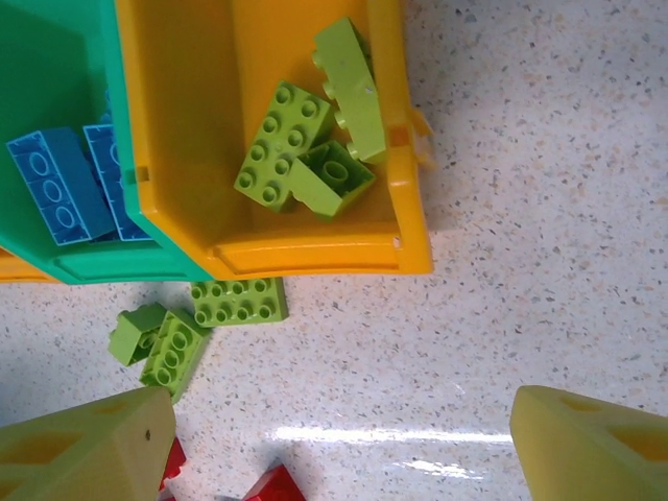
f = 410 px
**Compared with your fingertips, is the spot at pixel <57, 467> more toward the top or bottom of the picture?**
bottom

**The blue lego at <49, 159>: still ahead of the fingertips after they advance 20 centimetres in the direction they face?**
no

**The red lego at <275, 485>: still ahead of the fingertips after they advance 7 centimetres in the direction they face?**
yes

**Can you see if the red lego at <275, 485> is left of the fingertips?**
yes

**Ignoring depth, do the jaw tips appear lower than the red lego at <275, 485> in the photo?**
no

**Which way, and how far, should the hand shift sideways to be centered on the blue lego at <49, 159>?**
16.4 centimetres to the left

